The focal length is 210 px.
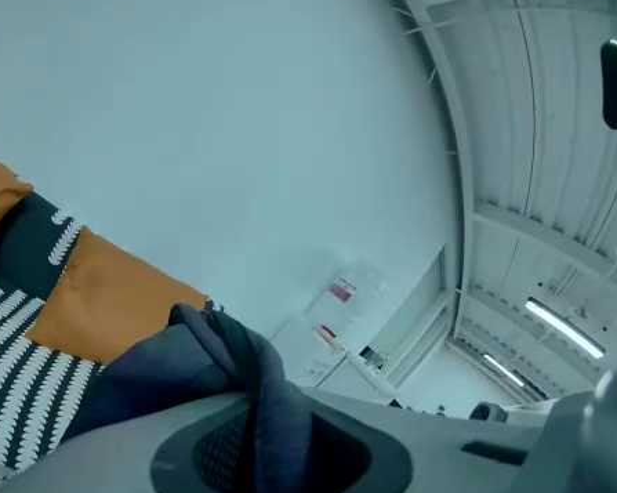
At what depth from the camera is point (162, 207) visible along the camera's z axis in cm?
67.5

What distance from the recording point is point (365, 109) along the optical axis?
1.099 meters

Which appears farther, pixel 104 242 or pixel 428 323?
pixel 428 323

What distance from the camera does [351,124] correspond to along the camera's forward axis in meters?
1.076

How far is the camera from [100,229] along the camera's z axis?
21.35 inches

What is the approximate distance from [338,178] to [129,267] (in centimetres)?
104.7

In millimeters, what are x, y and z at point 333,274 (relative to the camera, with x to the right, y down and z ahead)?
(161, 174, 1341)

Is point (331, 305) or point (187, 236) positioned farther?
point (331, 305)

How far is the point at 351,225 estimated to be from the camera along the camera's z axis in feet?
4.264

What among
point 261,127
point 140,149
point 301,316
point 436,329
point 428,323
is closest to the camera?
point 140,149

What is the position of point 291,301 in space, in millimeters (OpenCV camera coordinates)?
(-95, 329, 1211)

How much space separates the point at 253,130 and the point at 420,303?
3.192 meters

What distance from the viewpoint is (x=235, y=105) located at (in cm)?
73.4

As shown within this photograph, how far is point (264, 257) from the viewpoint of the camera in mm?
1011

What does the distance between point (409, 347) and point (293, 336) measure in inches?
117.43

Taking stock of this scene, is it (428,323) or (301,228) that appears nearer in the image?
(301,228)

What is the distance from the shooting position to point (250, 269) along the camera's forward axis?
0.986 m

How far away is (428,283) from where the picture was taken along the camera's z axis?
2902 millimetres

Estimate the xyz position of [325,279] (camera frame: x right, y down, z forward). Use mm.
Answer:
(107, 207, 1315)

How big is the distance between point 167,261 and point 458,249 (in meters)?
3.356

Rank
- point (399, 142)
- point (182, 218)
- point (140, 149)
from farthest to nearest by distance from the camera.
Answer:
1. point (399, 142)
2. point (182, 218)
3. point (140, 149)

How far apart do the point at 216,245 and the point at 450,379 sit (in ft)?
21.836

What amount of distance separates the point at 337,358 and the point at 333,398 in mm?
1195
